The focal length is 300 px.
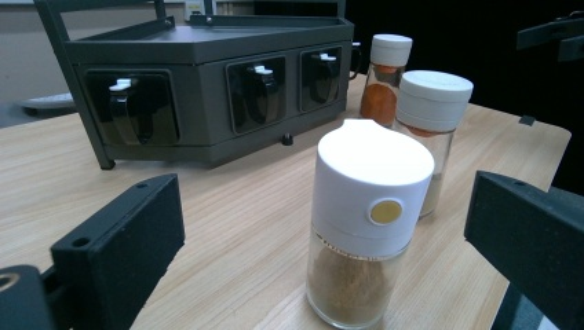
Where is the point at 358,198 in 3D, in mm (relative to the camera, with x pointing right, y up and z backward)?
(33, -17, -147)

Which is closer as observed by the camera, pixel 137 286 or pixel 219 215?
pixel 137 286

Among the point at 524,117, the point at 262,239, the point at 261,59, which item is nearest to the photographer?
the point at 262,239

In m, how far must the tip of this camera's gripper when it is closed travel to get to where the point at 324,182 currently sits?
0.046

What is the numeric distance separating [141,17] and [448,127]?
1.618 m

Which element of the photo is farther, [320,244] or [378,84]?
[378,84]

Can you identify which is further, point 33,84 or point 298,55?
point 33,84

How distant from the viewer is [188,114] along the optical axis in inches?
12.72

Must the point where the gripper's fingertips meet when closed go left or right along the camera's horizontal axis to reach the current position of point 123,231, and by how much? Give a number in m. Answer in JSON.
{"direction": "left", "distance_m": 0.047}

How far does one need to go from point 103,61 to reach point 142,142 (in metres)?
0.087

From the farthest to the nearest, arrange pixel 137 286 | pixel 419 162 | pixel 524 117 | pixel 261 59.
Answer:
pixel 524 117 > pixel 261 59 > pixel 419 162 > pixel 137 286

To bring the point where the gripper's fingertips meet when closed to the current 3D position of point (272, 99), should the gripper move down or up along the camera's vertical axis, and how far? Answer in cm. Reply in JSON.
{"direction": "up", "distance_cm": 8.4}

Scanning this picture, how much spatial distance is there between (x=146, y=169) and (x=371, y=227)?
0.294 metres

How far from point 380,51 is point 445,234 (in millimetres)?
280

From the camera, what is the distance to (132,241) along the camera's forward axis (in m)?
0.068

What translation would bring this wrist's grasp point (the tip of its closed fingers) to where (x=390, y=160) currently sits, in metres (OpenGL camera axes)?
(0.041, 0.009, -0.043)

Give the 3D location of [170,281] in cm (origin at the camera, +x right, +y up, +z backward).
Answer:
(-9.1, -8.8, -22.3)

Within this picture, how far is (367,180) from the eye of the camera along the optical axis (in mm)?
142

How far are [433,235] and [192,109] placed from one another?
0.901ft

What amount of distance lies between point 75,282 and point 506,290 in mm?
284

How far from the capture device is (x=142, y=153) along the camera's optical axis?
34.9 centimetres

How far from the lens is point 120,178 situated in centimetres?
33.7

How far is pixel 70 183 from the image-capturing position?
32.3cm

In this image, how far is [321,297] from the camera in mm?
195

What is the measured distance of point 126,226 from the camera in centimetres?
6.6

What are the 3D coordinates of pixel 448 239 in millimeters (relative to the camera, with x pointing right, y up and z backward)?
(147, -70, -278)

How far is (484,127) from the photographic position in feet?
1.715
